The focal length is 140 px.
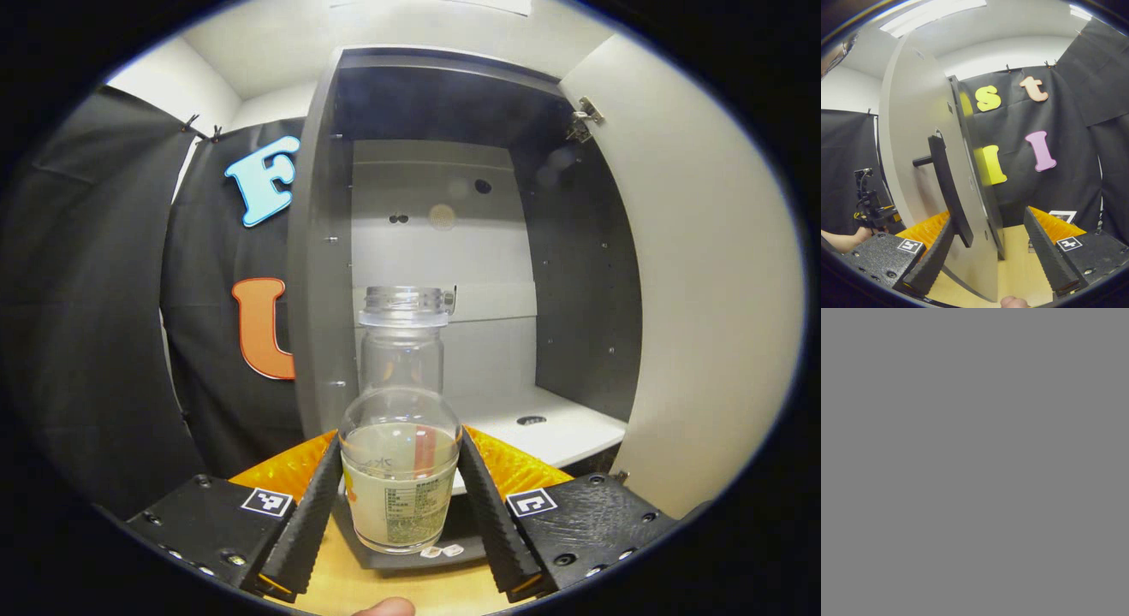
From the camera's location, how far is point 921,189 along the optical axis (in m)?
0.133

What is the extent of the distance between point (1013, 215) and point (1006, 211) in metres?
0.049

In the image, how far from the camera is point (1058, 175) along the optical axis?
2.226ft

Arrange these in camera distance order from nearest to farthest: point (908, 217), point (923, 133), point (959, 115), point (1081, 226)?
point (908, 217) < point (923, 133) < point (959, 115) < point (1081, 226)

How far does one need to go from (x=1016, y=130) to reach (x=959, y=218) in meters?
0.762

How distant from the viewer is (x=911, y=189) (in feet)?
0.378

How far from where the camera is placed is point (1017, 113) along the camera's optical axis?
0.807 meters

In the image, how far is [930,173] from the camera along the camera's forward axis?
16.1 cm

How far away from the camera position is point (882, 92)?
0.111 meters

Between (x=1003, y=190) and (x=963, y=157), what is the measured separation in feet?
1.722

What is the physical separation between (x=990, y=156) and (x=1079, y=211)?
70.6cm

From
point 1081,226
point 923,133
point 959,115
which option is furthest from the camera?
point 1081,226

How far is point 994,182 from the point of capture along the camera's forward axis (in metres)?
0.795

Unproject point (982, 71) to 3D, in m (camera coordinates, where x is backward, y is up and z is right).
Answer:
(-0.978, 0.788, 0.044)

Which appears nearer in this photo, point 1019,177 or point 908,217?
point 908,217

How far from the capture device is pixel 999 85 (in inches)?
34.81

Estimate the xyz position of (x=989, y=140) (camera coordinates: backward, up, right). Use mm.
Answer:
(-850, 98, 88)

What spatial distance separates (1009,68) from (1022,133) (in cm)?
66.0

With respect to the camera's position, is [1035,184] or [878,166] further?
[878,166]

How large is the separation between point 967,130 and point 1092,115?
758 mm

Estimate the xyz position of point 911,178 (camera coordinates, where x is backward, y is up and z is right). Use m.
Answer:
(-0.121, -0.026, -0.062)

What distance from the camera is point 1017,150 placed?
2.556 ft

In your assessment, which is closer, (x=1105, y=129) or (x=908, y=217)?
(x=908, y=217)
